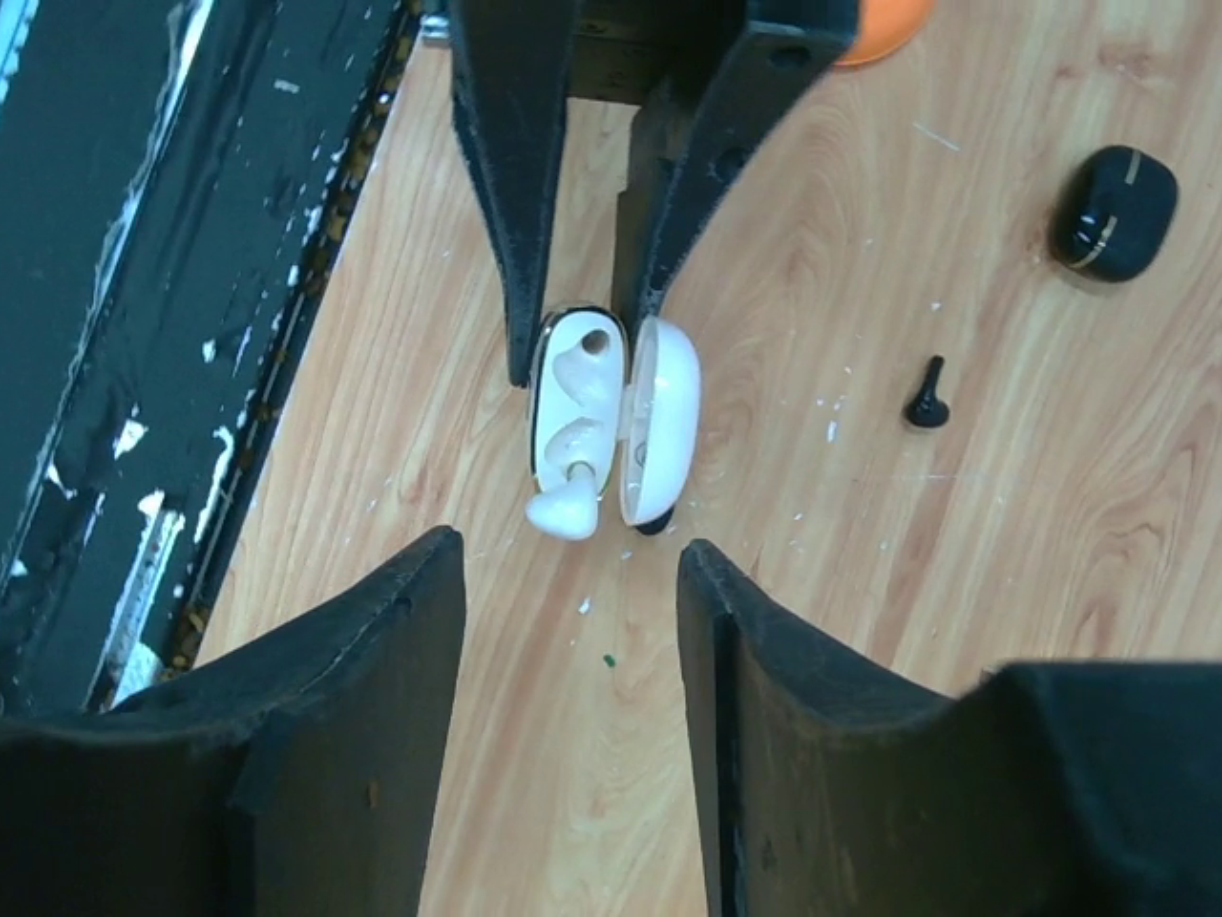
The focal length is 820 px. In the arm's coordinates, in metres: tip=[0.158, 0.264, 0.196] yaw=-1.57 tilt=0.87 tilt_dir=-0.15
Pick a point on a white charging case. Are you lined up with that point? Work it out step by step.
White charging case: pixel (600, 409)
Going straight down, the gripper lands at: (541, 522)
Gap right in the picture: about 0.016 m
Gap up in the picture: about 0.028 m
Picture right, in the arm's axes = (cos(yaw), sin(yaw)) = (cos(-1.57), sin(-1.57)) = (0.001, -1.000)
Picture up, in the arm's axes = (-sin(yaw), cos(yaw)) = (1.000, 0.001)
Move = gap right * picture right + gap up * picture up = 0.016 * (0.001, -1.000) + 0.028 * (1.000, 0.001) = (0.028, -0.016) m
Goal = tip + move = (0.158, 0.264) + (0.028, -0.016) = (0.186, 0.248) m
Distance to move = sqrt(0.028^2 + (-0.016)^2) = 0.032 m
Lined up (within 0.02 m)? 0.032 >= 0.02, so no
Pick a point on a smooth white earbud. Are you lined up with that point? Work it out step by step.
Smooth white earbud: pixel (560, 511)
Going straight down, the gripper lands at: (541, 522)
Gap right in the picture: about 0.004 m
Gap up in the picture: about 0.003 m
Picture right, in the arm's axes = (cos(yaw), sin(yaw)) = (cos(-1.57), sin(-1.57)) = (0.001, -1.000)
Picture up, in the arm's axes = (-sin(yaw), cos(yaw)) = (1.000, 0.001)
Move = gap right * picture right + gap up * picture up = 0.004 * (0.001, -1.000) + 0.003 * (1.000, 0.001) = (0.003, -0.004) m
Goal = tip + move = (0.158, 0.264) + (0.003, -0.004) = (0.161, 0.260) m
Distance to move = sqrt(0.003^2 + (-0.004)^2) = 0.005 m
Lined up (within 0.02 m)? 0.005 < 0.02, so yes
